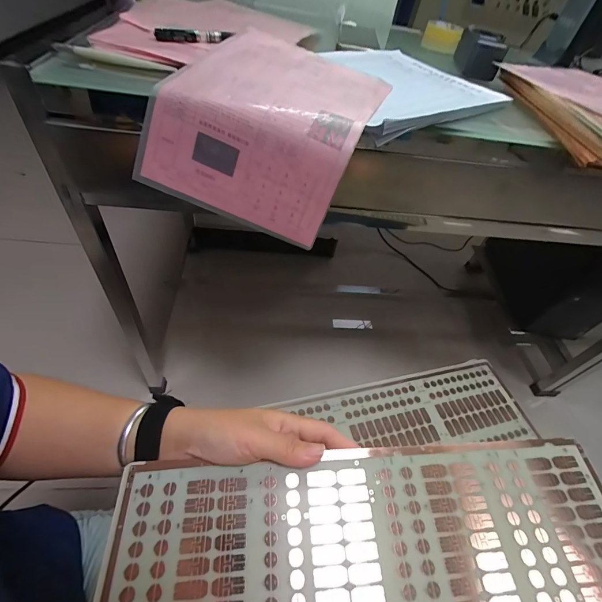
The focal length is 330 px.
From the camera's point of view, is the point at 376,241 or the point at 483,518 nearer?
the point at 483,518

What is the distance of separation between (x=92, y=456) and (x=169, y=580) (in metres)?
0.122

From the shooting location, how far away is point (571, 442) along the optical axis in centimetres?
27.9

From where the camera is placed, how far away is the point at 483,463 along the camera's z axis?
0.265 metres

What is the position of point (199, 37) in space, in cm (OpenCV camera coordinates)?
(-13.1, -34.1, 42.2)

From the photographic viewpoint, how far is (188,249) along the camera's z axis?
1.197 meters

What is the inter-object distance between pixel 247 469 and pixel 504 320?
3.444 feet

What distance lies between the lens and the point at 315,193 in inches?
14.27

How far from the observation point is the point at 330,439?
271 mm

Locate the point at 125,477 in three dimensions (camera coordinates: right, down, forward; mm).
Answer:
(-132, 133, 246)

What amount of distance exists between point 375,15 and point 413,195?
1.763 feet

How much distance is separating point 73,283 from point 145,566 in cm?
141.6

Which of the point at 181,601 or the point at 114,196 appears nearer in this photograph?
the point at 181,601

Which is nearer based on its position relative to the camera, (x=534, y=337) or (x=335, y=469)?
(x=335, y=469)

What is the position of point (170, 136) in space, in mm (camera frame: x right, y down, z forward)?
(-140, -177, 352)

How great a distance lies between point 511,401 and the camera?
1.535 feet

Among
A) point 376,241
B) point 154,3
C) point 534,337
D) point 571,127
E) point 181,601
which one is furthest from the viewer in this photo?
point 376,241

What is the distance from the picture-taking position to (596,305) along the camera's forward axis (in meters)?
0.905

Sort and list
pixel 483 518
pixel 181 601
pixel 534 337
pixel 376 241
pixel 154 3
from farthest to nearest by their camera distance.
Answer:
pixel 376 241 → pixel 534 337 → pixel 154 3 → pixel 483 518 → pixel 181 601

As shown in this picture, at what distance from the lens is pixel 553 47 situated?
698mm

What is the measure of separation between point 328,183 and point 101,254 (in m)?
0.421

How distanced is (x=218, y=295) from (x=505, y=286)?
899 mm

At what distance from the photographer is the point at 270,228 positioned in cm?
38.4
